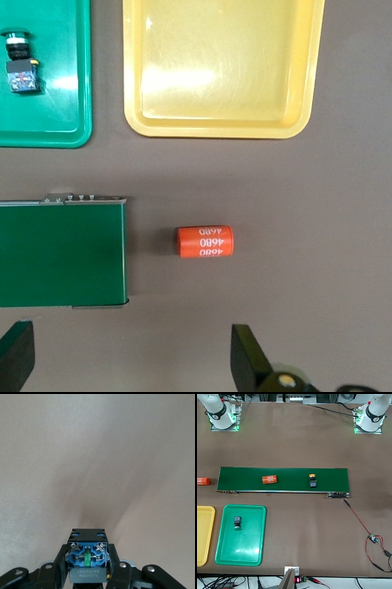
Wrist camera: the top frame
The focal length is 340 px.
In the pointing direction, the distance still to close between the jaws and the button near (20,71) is 30.3 centimetres.
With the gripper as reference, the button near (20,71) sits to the left.
